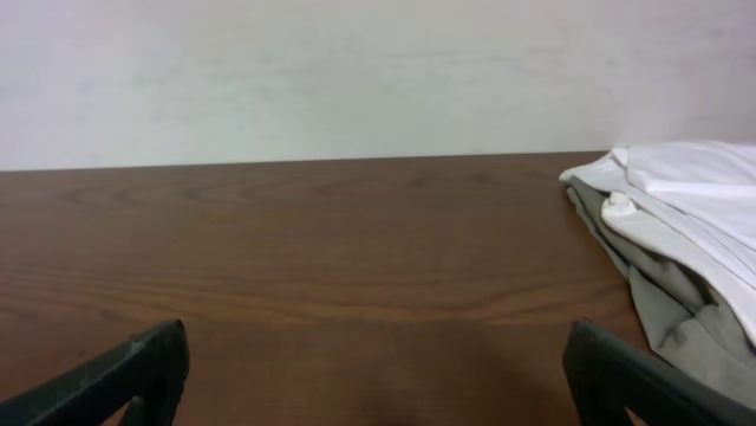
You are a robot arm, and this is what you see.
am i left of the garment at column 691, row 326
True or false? True
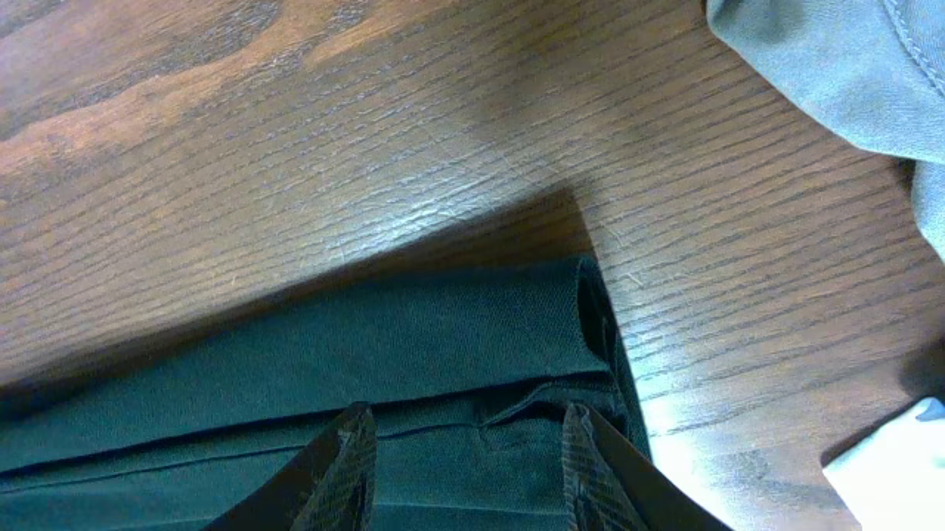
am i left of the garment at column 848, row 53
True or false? True
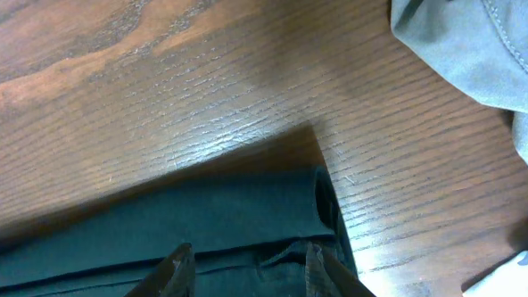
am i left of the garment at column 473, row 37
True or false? True
